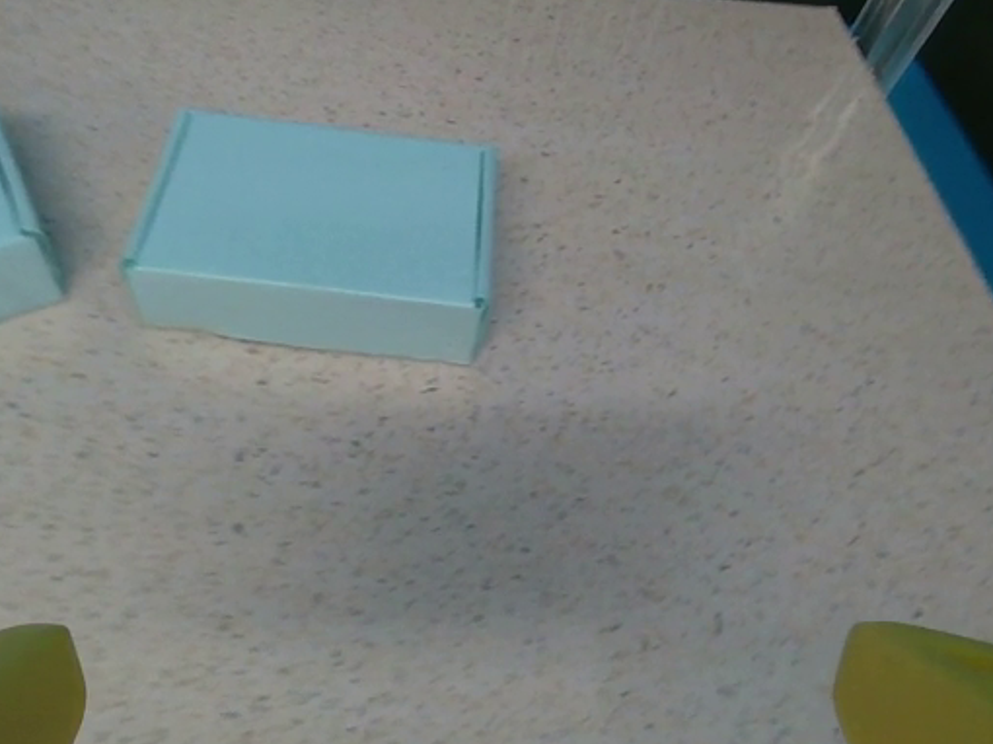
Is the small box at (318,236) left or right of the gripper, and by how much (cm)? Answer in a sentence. The side offset from the fingertips to the small box at (318,236) works out to 5.7 centimeters to the left.
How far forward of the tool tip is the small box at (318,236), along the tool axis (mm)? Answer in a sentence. Measured along the approach axis, the fingertips are short of the small box at (318,236) by 253 millimeters.
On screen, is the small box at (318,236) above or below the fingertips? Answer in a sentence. The small box at (318,236) appears above the fingertips in the photo.
